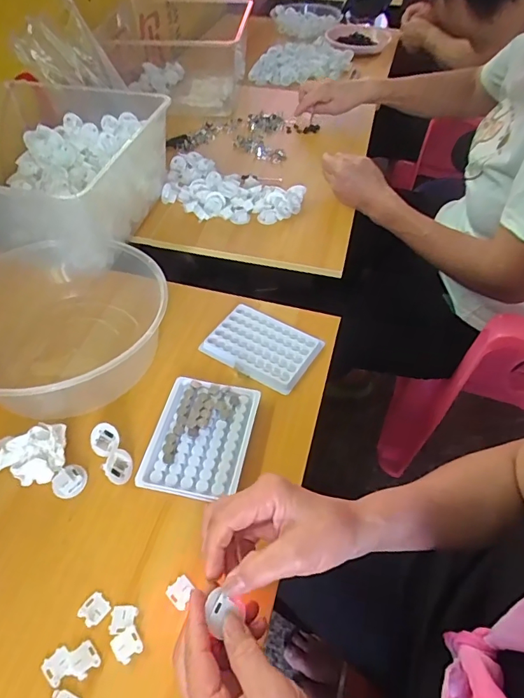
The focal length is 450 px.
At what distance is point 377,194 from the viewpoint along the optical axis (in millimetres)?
727

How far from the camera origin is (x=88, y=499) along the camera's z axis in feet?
1.422

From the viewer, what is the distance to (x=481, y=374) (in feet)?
2.407

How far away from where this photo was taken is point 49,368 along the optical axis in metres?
0.546

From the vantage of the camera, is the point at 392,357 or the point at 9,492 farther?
the point at 392,357

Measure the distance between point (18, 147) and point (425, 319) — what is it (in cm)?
78.8

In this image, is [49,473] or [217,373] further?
[217,373]

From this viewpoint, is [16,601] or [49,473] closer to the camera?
[16,601]

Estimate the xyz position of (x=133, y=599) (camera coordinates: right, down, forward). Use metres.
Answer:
(-0.107, 0.210, 0.377)

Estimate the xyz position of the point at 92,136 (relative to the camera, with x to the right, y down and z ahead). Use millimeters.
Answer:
(-276, -347, 735)

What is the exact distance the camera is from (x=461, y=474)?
0.408m

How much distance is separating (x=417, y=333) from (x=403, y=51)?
3.627 feet

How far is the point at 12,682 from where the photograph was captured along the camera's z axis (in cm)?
34.3

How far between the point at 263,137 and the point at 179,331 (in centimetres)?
56.4

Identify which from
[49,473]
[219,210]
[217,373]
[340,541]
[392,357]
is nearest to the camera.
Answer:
[340,541]

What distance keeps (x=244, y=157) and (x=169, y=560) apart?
0.761m

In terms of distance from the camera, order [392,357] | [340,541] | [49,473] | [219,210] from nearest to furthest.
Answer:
[340,541] < [49,473] < [219,210] < [392,357]

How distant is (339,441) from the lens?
1.087 metres

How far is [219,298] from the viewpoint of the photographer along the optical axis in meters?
0.617

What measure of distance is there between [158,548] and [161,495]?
0.046m

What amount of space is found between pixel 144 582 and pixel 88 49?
0.847 m

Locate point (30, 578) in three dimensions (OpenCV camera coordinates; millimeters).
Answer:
(-201, 200, 392)

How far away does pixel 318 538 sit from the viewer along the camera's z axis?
1.040 ft
